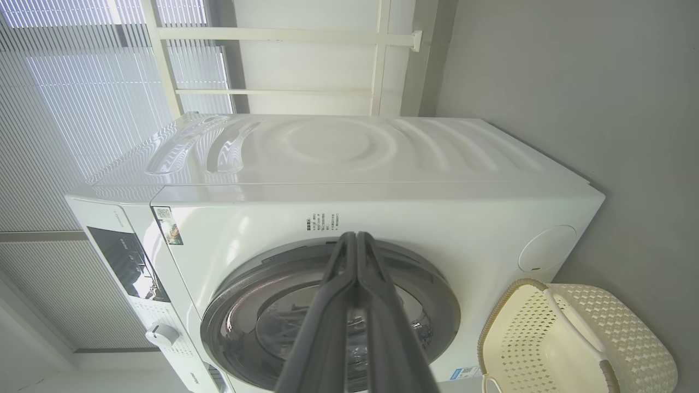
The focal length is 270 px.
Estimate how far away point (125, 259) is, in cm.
41.8
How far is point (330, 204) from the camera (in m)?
0.385
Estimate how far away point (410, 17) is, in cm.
114.5
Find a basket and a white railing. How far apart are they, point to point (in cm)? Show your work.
Basket: pixel (566, 343), depth ≈ 53.1 cm
White railing: pixel (379, 39), depth ≈ 111.1 cm
Offset in the image plane ≈ 105.5 cm
Depth offset = 111.1 - 53.1 = 58.0 cm
Distance = √(offset in the image plane² + depth offset²) = √(105.5² + 58.0²) = 120.4 cm
